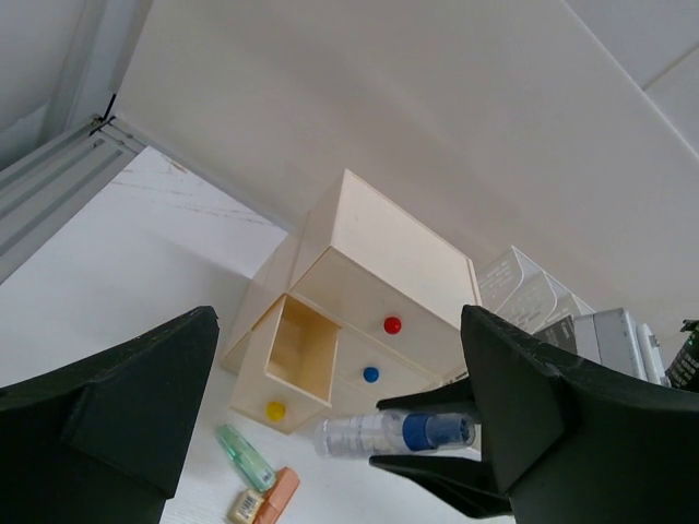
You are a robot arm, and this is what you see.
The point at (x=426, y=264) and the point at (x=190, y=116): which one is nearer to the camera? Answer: The point at (x=426, y=264) is nearer.
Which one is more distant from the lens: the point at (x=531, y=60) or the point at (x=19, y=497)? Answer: The more distant is the point at (x=531, y=60).
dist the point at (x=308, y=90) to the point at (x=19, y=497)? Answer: About 26.5 inches, straight-line.
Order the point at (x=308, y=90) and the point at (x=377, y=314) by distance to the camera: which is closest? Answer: The point at (x=377, y=314).
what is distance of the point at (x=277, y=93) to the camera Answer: 26.2 inches.
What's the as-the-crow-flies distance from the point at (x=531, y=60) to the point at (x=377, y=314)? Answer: 17.7 inches
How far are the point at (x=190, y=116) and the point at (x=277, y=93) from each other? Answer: 6.1 inches
